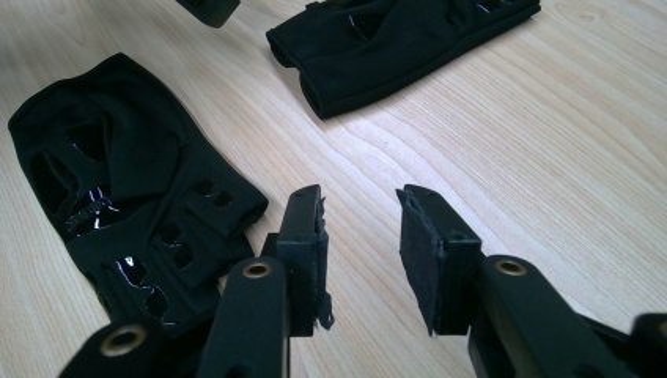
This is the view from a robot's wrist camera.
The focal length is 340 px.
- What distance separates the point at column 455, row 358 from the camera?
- Roughly 6.5 inches from the viewpoint.
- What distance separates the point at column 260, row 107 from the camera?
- Roughly 9.2 inches from the viewpoint.
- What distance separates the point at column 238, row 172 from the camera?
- Roughly 8.4 inches from the viewpoint.
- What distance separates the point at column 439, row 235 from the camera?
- Roughly 2.9 inches from the viewpoint.
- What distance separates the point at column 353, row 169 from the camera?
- Roughly 8.2 inches from the viewpoint.
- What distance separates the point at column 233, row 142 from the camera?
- Roughly 8.8 inches from the viewpoint.
